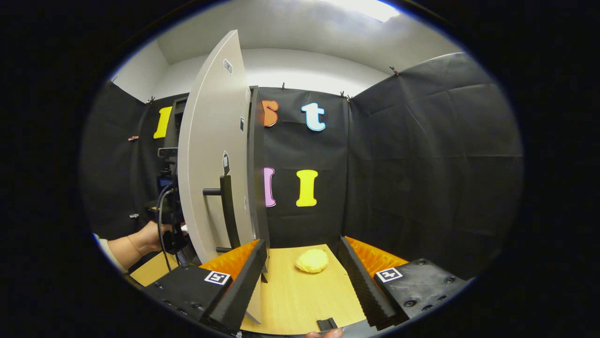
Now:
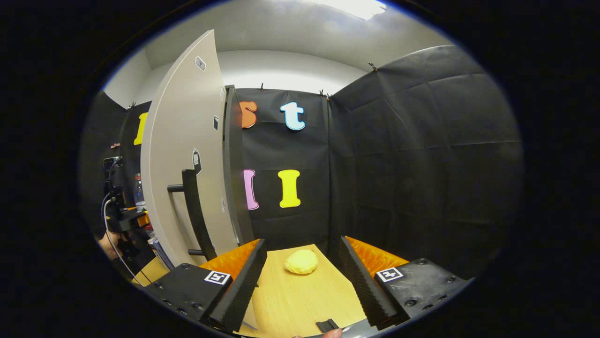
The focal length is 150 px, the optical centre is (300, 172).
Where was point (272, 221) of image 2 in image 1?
[288, 219]
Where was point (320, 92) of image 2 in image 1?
[341, 93]
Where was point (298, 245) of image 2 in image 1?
[311, 244]
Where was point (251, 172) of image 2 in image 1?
[270, 171]
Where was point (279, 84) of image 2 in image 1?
[300, 84]
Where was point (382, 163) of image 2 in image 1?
[399, 168]
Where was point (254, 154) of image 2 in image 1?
[274, 152]
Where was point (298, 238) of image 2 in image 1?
[312, 237]
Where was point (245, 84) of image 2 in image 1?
[267, 82]
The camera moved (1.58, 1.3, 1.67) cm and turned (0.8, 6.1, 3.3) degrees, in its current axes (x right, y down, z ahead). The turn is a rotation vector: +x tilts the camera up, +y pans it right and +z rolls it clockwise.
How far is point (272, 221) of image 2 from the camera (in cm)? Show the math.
Match in image 1: (288, 219)
Lens distortion: too large to triangulate
Depth ≈ 92.4 cm
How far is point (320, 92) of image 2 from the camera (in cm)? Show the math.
Match in image 1: (341, 93)
Lens distortion: too large to triangulate
Depth ≈ 108.4 cm
